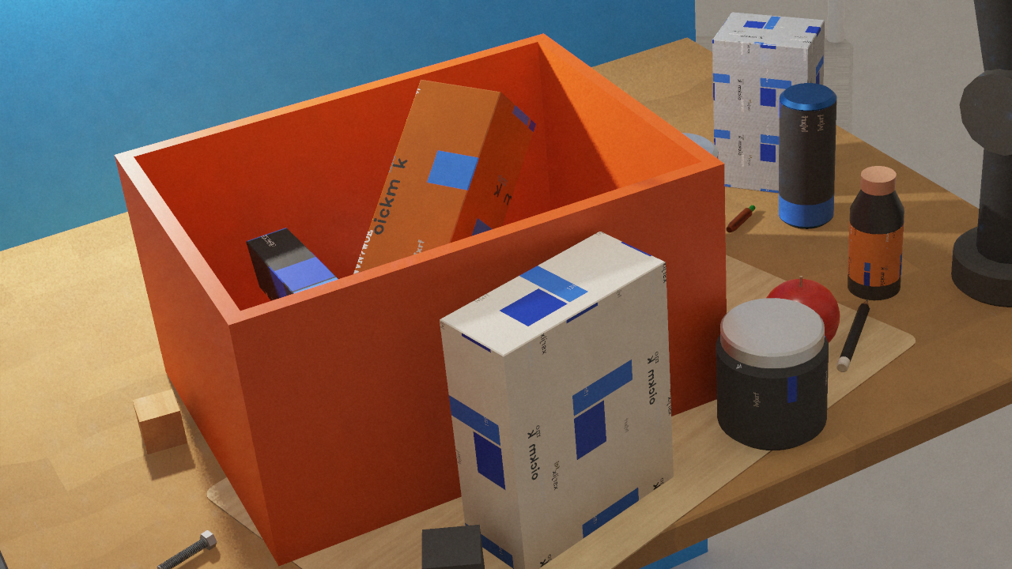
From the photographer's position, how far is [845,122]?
256.6 cm

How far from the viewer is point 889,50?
3.826m

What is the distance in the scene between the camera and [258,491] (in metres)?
1.233

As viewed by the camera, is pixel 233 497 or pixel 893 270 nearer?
pixel 233 497

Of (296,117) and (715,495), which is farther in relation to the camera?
(296,117)

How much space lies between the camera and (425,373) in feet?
4.050

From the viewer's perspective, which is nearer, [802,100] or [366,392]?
[366,392]

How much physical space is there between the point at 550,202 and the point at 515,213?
0.121 feet

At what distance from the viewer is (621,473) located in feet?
4.120

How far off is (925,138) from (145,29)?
2173mm

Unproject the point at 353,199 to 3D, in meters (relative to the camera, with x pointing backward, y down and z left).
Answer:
(-1.480, -0.076, 0.135)

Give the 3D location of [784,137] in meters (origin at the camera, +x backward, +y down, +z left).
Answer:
(-1.564, -0.139, -0.262)

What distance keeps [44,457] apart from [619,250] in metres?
0.533

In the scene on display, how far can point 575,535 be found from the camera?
1.244 meters

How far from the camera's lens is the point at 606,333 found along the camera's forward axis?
1.182 metres

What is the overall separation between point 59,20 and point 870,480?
1474mm

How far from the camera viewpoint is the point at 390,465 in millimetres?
1260

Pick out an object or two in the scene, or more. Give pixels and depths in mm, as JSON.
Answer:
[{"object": "box", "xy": [756, 89], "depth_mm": 1616}, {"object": "cube", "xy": [160, 421], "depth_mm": 1378}]
